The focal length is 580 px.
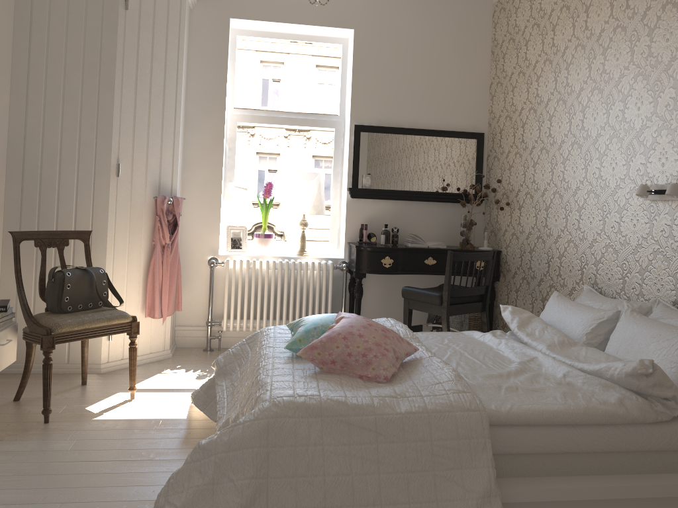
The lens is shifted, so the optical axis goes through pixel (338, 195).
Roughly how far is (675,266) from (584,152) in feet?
3.06

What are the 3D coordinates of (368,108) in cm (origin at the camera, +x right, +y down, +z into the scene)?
(23, -68, 455)

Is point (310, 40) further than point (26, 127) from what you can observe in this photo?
Yes

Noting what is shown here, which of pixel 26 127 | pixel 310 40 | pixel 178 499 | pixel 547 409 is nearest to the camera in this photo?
pixel 178 499

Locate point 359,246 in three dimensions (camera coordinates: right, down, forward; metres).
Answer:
(0.14, 0.37, 4.17)

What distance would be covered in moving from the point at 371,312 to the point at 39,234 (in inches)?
95.1

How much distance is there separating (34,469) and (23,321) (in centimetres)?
145

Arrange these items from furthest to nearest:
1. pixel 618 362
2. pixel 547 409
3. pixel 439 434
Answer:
1. pixel 618 362
2. pixel 547 409
3. pixel 439 434

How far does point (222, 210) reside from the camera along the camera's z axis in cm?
465

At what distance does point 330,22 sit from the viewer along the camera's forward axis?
4516 mm

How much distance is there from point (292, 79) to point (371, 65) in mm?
663

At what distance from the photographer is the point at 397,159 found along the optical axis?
4582mm

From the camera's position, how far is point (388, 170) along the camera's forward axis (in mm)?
4569

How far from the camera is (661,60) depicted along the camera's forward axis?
107 inches

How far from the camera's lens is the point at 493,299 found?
4343 mm

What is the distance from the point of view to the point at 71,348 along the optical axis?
3602 millimetres

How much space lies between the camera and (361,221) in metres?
4.54

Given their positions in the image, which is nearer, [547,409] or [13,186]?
[547,409]

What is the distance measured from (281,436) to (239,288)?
2581mm

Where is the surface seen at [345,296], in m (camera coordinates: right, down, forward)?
(0.05, 0.77, 4.41)

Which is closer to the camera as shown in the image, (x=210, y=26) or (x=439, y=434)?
(x=439, y=434)

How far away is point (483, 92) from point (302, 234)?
1.84 meters

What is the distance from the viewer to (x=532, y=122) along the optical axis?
3947mm
